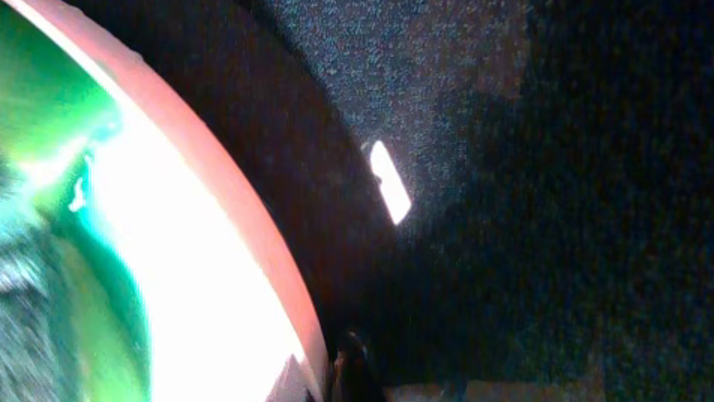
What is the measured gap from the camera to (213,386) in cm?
11.8

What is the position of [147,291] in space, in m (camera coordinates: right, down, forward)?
(-0.051, 0.022, 0.114)

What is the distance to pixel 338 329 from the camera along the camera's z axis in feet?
0.32

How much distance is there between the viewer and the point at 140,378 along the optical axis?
0.13 meters

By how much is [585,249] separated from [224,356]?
8.1cm

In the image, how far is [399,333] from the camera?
9.2 centimetres

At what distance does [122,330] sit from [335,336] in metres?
0.06

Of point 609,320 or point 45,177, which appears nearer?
point 609,320

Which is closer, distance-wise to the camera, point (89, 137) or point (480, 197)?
point (480, 197)

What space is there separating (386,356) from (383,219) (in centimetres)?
2.9

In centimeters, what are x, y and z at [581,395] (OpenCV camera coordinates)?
(3.7, 3.2, 8.3)

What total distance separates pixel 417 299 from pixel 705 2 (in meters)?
0.06

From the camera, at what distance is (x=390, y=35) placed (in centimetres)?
7.1

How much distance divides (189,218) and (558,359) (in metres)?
0.07

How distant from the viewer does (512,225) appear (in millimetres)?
76

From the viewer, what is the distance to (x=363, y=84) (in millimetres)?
75

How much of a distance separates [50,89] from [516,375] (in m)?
0.11

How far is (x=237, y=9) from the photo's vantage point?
0.257 ft

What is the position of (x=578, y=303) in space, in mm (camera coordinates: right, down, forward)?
(33, 16, 77)

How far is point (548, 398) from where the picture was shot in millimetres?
85
